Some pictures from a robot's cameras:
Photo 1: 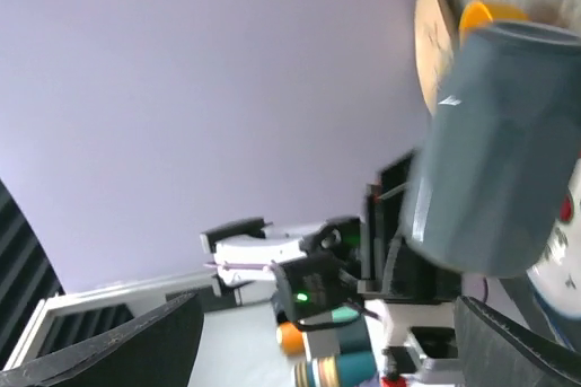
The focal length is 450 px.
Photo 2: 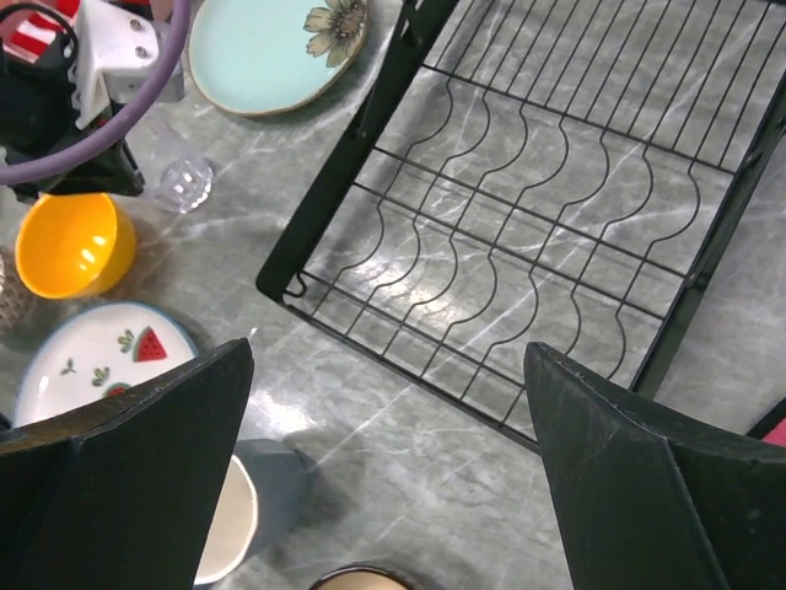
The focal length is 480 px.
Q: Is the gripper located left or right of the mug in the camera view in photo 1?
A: left
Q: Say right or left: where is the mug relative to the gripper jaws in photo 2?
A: left
